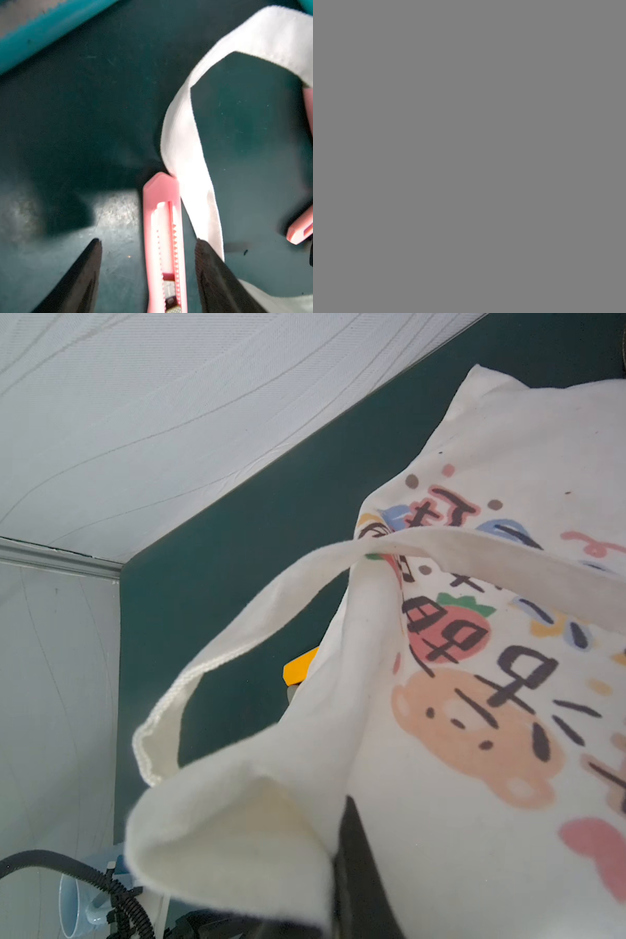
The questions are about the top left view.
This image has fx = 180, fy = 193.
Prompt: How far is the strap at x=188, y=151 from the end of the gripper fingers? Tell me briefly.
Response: Estimated at 6.0 centimeters.

